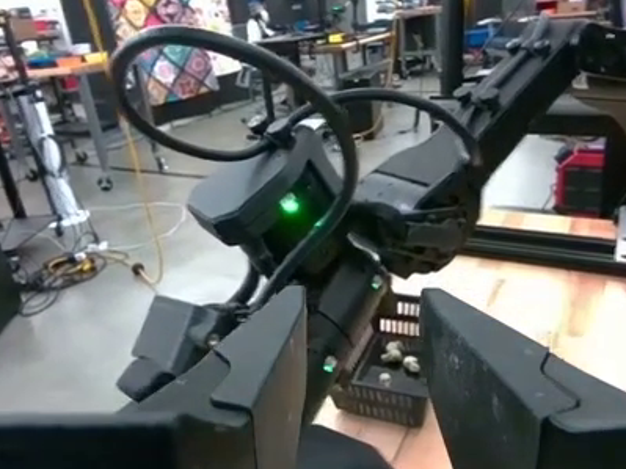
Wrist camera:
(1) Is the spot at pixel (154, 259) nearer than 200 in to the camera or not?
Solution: yes
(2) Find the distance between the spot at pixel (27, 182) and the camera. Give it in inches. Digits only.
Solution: 156.7
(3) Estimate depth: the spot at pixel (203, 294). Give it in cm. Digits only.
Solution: 245.3
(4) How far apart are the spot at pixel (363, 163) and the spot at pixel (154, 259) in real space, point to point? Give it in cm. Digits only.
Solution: 180.4
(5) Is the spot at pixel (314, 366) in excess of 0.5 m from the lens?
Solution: no
